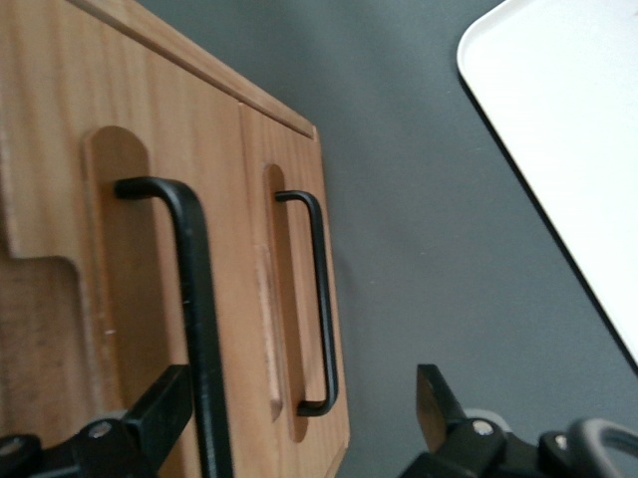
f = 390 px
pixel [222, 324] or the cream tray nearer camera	pixel [222, 324]
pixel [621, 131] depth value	315 millimeters
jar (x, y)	not in frame
